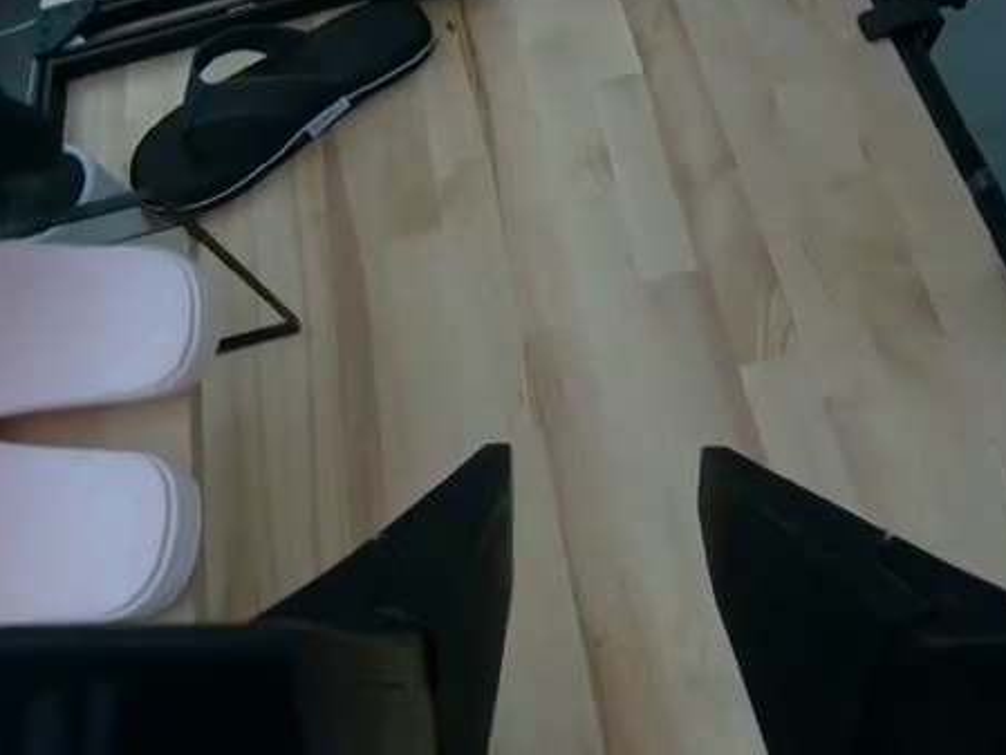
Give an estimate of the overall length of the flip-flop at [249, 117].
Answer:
Approximately 26.7 cm.
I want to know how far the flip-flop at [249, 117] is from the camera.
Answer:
Approximately 58.0 cm.
